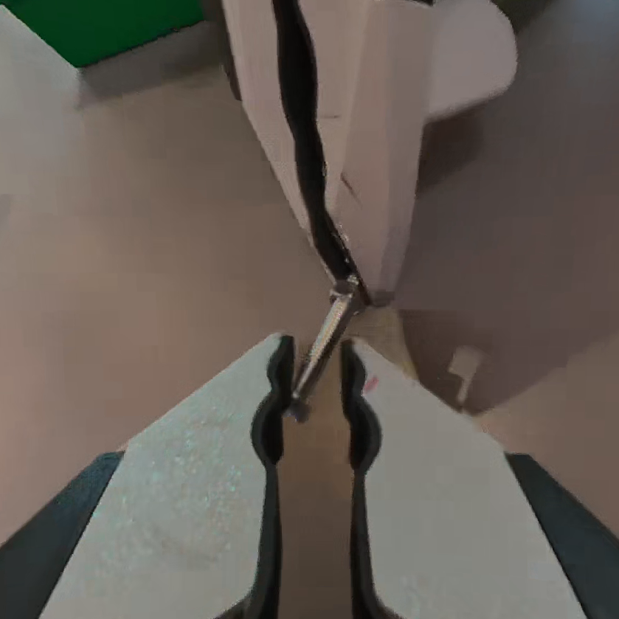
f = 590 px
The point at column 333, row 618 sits 0.153 meters from the camera.
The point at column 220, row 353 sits 0.225 meters from the camera.
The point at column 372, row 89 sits 0.131 meters from the camera.
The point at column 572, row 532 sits 0.077 meters from the camera.
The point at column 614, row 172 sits 0.185 meters from the camera.
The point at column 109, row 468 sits 0.090 meters from the camera.
